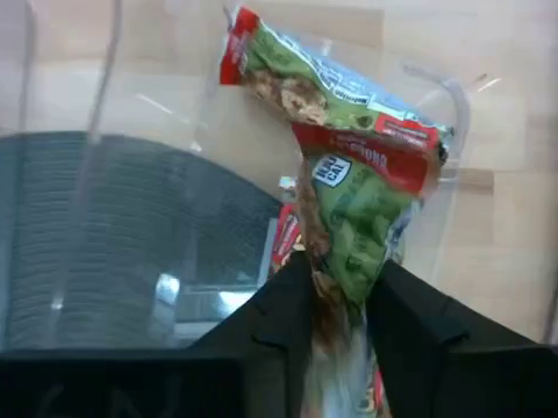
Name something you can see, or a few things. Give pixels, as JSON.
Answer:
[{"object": "green-and-red granola bar", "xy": [340, 174]}]

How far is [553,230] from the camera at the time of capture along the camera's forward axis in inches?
8.02

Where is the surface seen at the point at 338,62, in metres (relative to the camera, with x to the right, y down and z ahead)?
(0.033, -0.080, 0.203)

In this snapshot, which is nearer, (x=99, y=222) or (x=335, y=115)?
(x=335, y=115)

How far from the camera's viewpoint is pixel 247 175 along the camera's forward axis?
205mm

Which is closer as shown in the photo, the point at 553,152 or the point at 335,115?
the point at 335,115

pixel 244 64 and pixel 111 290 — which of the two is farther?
pixel 111 290

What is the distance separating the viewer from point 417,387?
2.62 inches

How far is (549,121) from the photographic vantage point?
202 millimetres

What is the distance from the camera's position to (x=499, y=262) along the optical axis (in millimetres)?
205

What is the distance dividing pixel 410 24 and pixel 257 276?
0.16 meters

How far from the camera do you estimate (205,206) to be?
0.20 meters

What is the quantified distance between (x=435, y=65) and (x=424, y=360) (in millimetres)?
186

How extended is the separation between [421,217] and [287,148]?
0.08m

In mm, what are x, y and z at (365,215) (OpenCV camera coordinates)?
(20, 1, 84)

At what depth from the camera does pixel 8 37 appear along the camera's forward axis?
0.21m

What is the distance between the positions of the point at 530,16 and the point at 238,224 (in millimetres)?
201

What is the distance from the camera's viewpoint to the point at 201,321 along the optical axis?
0.21m
